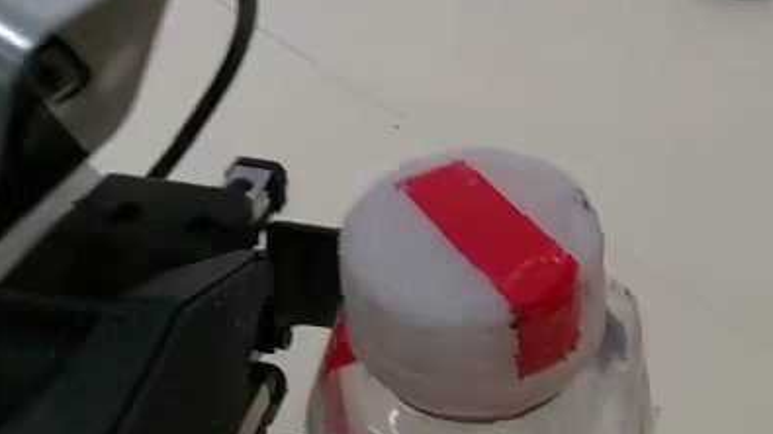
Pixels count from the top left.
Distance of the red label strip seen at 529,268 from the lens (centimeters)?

About 9.8cm

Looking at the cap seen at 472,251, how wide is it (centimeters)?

About 3.5cm

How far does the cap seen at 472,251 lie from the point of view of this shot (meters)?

About 0.100m

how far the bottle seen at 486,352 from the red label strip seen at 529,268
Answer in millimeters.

About 12mm

